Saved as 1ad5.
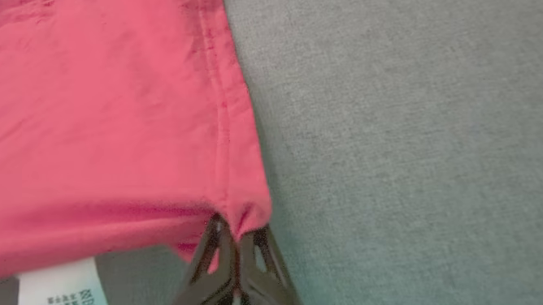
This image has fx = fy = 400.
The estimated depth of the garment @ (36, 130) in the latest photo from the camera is 20.2 centimetres.
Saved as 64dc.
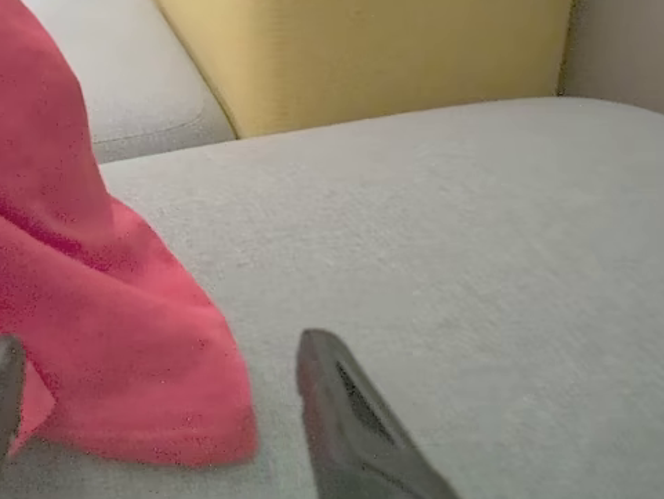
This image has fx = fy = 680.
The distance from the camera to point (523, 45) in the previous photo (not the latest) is 20.6 centimetres.
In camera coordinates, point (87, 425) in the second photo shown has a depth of 24.5 centimetres.
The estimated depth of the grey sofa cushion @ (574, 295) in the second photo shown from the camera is 34.8 centimetres.
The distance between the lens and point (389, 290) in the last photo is 34.5 centimetres.
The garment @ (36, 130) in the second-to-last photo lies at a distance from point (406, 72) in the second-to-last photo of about 19.2 centimetres.
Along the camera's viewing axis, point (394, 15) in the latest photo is 64.2 centimetres out.
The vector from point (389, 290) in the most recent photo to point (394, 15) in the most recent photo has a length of 37.4 centimetres.
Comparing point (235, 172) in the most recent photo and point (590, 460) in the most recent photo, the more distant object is point (235, 172) in the most recent photo.
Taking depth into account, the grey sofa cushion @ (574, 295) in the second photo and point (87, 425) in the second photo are 22.5 centimetres apart.
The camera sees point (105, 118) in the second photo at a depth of 67.9 centimetres.
